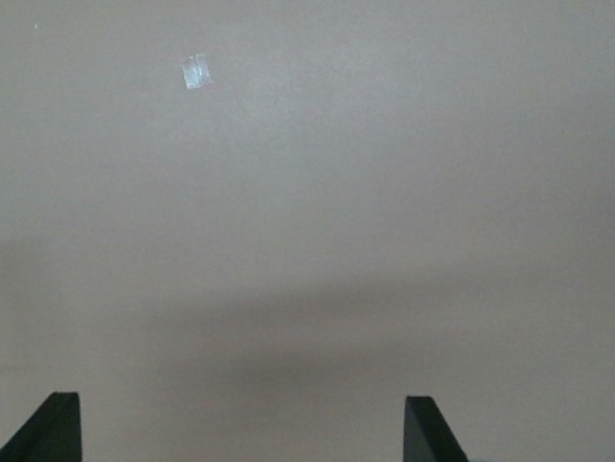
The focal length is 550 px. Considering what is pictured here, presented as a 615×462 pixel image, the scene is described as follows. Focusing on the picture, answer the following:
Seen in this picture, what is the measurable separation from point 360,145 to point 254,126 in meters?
0.103

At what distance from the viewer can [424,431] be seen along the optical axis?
134 mm

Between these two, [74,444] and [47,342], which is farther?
[47,342]

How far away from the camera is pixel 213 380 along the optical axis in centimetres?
54.4

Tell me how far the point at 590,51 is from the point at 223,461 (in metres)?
0.530

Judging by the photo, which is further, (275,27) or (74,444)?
(275,27)

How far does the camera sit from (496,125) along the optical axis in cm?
52.3

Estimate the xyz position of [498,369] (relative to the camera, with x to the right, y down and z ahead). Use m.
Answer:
(0.183, 0.133, 0.547)

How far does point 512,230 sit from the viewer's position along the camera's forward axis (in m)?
0.534

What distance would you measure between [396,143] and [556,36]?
0.180m

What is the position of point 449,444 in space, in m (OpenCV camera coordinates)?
(0.032, 0.048, 0.127)

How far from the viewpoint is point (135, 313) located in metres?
0.536

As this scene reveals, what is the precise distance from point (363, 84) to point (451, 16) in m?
0.104

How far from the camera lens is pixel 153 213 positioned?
526 mm

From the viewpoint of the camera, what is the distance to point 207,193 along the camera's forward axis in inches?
20.68

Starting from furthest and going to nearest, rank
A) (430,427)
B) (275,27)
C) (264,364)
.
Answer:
1. (264,364)
2. (275,27)
3. (430,427)

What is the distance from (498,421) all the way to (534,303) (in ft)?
0.394

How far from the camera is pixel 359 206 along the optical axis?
1.735ft

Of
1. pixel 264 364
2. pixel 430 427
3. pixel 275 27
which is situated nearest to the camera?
pixel 430 427

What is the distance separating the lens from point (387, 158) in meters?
0.525

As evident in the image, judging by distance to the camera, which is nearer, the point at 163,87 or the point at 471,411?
the point at 163,87

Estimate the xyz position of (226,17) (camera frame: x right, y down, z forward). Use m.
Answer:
(-0.078, -0.203, 0.508)

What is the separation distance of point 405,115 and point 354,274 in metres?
0.159
